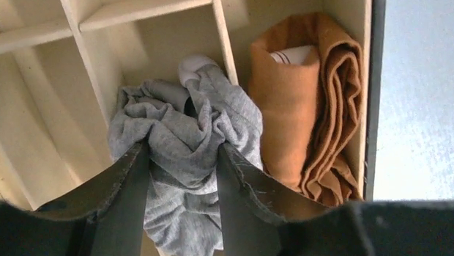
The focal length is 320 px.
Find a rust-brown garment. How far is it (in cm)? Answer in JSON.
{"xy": [307, 94], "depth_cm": 13.4}
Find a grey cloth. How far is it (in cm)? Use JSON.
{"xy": [187, 137], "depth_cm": 13.3}
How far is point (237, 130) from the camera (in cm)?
13.4
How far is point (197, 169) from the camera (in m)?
0.133
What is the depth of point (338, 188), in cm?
16.0
